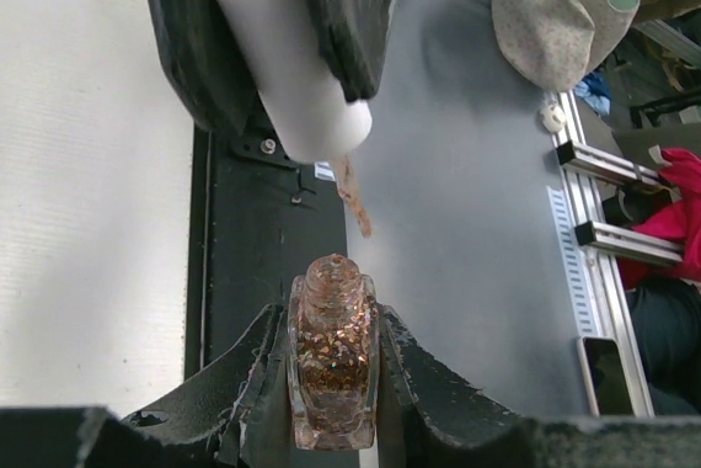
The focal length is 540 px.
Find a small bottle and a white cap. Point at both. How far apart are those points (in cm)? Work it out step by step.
Small bottle: pixel (332, 308), depth ≈ 12.3 cm
White cap: pixel (321, 125), depth ≈ 8.4 cm
Offset in the image plane ≈ 3.3 cm
Depth offset = 12.3 - 8.4 = 3.9 cm
Straight-line distance = √(offset in the image plane² + depth offset²) = √(3.3² + 3.9²) = 5.1 cm
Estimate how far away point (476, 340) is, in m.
0.559
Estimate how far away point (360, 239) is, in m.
0.522
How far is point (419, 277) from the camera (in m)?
0.546
